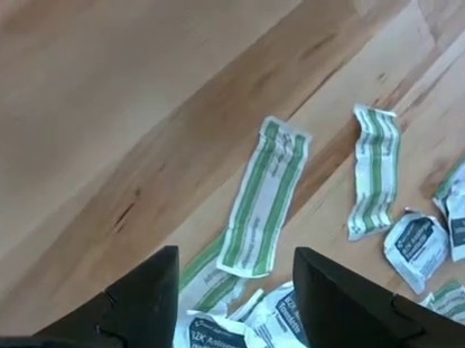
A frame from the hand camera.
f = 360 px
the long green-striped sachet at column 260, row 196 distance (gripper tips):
9.2 centimeters.
